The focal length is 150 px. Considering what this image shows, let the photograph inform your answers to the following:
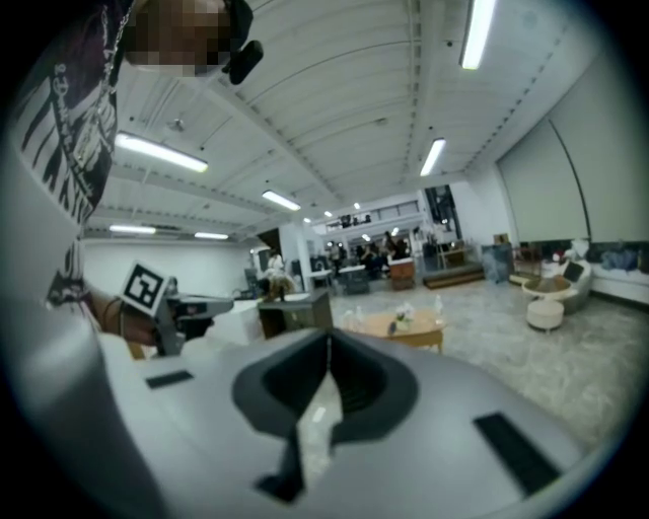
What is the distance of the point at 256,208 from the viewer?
3665 millimetres

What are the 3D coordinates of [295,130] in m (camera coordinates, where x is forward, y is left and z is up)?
(1.656, 0.448, 1.664)

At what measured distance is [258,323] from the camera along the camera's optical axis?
2.344m

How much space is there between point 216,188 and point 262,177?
38.36 inches

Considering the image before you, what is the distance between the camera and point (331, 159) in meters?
2.473

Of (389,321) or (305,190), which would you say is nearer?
(389,321)

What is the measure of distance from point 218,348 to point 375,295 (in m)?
3.634

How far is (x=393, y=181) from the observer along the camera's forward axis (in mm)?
3739

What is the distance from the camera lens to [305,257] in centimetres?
489.5

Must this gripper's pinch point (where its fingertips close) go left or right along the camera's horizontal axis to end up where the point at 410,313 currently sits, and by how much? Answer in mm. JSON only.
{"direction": "right", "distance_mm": 643}

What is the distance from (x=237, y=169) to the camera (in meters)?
2.150

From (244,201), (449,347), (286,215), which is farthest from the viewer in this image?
(286,215)

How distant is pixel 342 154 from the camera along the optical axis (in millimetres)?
2371

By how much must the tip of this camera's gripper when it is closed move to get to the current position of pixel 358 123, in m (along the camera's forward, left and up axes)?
(1.571, -0.405, 1.872)

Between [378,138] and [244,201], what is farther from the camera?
[244,201]

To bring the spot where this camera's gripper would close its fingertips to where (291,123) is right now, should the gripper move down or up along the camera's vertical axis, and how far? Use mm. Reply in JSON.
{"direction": "up", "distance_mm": 1721}

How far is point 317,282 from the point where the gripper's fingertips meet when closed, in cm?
496.2

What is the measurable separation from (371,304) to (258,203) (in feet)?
12.251

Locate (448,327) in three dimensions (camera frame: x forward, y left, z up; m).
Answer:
(1.551, -1.536, -0.934)

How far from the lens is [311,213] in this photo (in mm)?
4751

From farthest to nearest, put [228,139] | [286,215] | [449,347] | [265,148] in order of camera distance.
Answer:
1. [286,215]
2. [265,148]
3. [228,139]
4. [449,347]

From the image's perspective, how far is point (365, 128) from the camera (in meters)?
1.780

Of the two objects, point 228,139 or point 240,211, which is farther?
point 240,211

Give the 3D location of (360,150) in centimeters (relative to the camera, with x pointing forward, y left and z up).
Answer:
(231.7, -54.2, 183.4)

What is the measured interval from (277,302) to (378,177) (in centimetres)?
355.7

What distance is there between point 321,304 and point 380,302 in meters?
2.047

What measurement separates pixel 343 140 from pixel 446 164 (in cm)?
284.9
